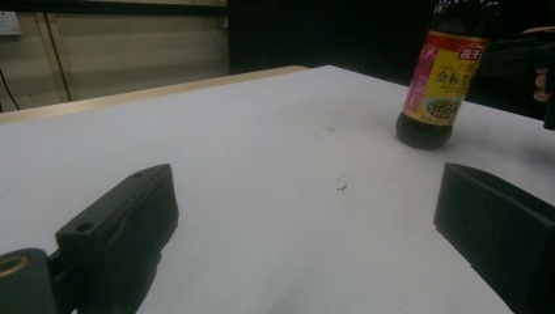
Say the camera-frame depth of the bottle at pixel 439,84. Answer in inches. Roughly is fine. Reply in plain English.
The bottle at pixel 439,84 has a depth from the camera of 12 in.
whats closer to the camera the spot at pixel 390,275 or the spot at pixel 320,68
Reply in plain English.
In the comparison between the spot at pixel 390,275 and the spot at pixel 320,68, the closer to the camera is the spot at pixel 390,275.
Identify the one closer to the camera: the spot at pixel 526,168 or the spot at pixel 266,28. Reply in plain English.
Of the spot at pixel 266,28 and the spot at pixel 526,168, the one nearer the lens is the spot at pixel 526,168.
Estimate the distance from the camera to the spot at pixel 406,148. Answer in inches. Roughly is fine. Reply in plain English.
In camera coordinates, the spot at pixel 406,148 has a depth of 14 in.
